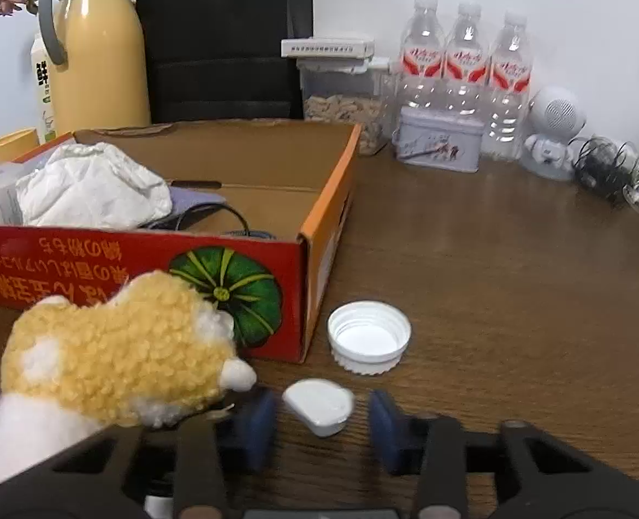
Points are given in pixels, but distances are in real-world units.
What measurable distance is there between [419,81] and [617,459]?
50.5 cm

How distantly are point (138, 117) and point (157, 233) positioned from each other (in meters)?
0.401

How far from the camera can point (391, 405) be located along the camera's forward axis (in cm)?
11.4

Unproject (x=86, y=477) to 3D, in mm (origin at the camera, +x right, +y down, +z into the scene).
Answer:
(-43, 39, 57)

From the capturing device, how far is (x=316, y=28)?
0.552 metres

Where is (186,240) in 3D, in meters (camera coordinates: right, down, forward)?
(-0.056, -0.009, 0.165)

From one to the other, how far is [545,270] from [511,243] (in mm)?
43

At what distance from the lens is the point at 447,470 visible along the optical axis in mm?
67

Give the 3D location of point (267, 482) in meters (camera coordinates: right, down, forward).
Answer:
(-0.020, 0.087, 0.140)

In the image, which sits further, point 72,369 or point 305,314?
point 305,314

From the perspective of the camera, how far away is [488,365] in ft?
0.646

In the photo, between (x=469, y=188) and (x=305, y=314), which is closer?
(x=305, y=314)

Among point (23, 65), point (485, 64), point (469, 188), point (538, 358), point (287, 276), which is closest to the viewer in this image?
point (287, 276)

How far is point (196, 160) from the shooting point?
393mm

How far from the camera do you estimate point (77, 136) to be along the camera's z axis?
0.396 m

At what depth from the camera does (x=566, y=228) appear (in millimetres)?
354

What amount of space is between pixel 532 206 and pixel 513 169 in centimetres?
13.7

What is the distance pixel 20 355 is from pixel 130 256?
2.79 inches

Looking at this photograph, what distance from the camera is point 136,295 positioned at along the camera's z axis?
13.9cm

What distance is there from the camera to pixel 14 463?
0.089 metres

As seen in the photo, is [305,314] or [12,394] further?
[305,314]

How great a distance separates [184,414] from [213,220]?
0.222 m

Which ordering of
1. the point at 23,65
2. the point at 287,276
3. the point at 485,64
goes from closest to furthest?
the point at 287,276 < the point at 485,64 < the point at 23,65
